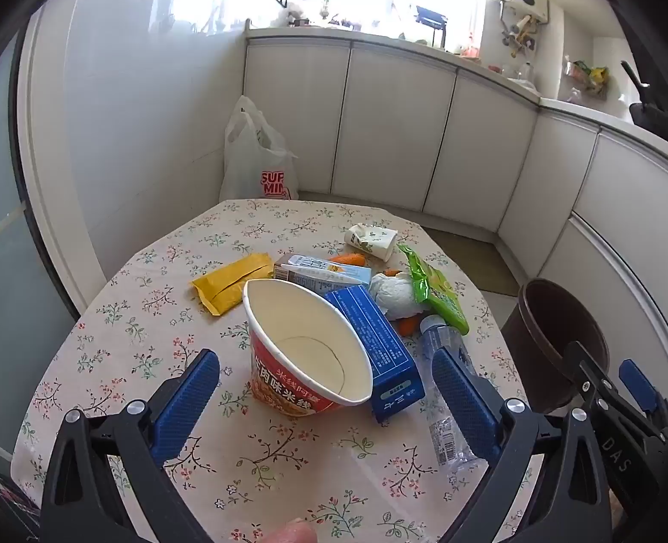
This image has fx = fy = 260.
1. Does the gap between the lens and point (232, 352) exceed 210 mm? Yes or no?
Yes
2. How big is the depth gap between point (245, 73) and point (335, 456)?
587 mm
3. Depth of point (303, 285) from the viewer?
324 mm
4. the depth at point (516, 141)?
823 mm
